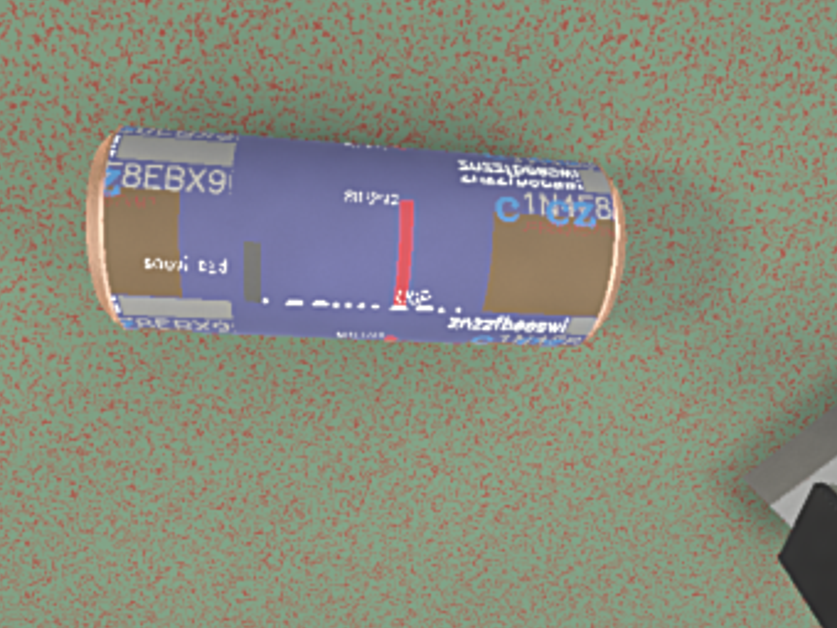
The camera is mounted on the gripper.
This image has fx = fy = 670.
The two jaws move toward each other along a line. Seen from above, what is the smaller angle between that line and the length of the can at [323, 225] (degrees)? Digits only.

3

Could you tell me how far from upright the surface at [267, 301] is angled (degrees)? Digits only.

70

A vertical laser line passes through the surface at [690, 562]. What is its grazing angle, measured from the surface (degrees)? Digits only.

90

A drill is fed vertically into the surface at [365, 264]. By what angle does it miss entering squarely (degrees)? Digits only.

5

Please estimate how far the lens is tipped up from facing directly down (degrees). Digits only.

23

